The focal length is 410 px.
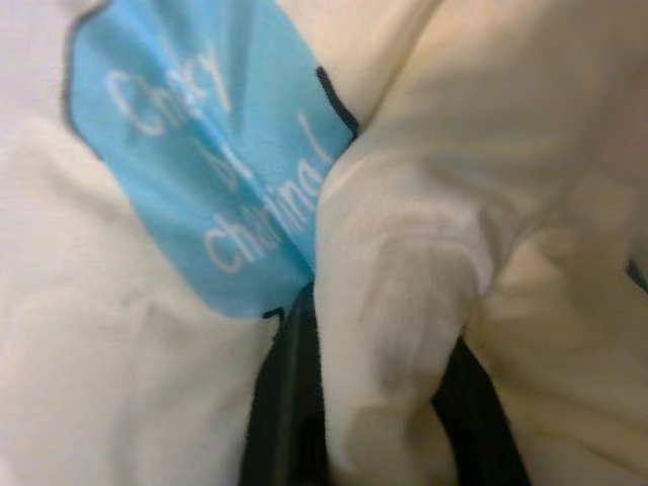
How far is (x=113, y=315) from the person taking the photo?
0.09 m

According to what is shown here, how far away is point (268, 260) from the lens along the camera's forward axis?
0.291ft

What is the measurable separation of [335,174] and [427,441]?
0.154 ft

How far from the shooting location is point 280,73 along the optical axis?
81 millimetres

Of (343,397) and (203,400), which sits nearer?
(343,397)

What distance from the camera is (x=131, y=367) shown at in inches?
3.33

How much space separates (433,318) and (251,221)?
4.3 cm

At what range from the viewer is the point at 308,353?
65 mm

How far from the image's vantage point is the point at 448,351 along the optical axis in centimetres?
6.6

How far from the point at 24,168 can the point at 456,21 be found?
9.1cm

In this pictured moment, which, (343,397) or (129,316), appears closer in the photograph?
(343,397)

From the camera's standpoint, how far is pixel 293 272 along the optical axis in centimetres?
8.9

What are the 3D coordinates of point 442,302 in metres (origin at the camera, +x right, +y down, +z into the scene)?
(0.019, 0.010, 0.064)

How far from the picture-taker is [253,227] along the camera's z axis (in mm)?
88

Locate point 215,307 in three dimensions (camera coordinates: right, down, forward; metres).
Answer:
(-0.023, 0.015, 0.088)

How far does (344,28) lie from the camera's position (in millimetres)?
78

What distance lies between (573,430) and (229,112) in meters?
0.10

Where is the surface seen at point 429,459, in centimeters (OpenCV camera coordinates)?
(1.6, 3.2, 6.0)

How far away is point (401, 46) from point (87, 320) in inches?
3.33

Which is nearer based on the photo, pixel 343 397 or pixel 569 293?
pixel 343 397
